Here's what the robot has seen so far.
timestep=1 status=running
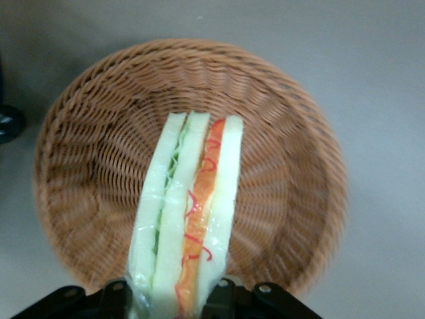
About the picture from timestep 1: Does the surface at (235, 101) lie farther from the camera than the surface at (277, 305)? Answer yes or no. Yes.
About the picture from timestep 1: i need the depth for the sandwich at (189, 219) 4.4 inches.
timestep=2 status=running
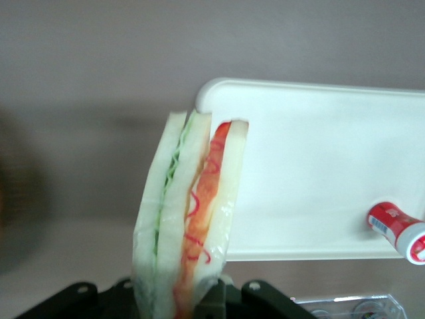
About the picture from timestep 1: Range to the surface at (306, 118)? 8.5 inches.
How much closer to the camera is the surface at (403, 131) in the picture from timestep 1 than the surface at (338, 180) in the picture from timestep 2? 4.7 inches.
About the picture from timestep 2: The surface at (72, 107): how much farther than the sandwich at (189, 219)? 8.1 inches.
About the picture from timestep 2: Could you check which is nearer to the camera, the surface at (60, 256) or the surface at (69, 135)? The surface at (69, 135).
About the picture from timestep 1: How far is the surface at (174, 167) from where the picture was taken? 4.8 inches.
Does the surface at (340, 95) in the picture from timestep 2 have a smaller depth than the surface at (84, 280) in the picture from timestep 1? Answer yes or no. No.
